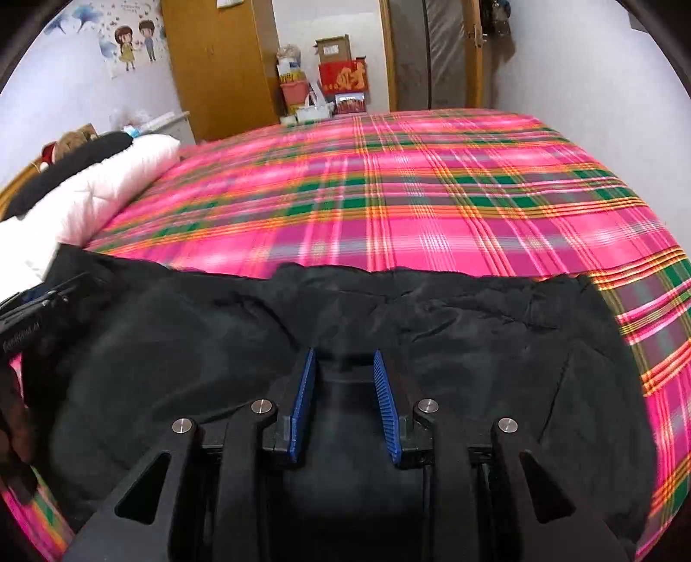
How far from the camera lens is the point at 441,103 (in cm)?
217.0

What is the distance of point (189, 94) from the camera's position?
1486 mm

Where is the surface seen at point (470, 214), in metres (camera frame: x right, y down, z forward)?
(0.173, -0.103, 0.321)

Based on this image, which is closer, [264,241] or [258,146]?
[264,241]

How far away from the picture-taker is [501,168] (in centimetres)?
40.1

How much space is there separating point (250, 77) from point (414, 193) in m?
2.025

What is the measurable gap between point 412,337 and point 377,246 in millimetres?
159

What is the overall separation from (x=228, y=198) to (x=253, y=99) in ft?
5.991

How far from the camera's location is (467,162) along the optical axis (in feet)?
1.424

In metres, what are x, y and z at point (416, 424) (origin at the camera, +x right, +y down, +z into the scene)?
(0.023, 0.041, 0.072)

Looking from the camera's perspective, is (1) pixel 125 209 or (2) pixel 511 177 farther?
(1) pixel 125 209

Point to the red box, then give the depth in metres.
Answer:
(343, 78), 1.753 metres

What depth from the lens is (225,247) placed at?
13.45 inches

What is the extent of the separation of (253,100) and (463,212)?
2091 mm

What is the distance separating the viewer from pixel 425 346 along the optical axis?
15.4cm

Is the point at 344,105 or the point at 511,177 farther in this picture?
the point at 344,105

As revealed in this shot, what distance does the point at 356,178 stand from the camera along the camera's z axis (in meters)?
0.428

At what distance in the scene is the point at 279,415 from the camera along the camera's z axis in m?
0.073
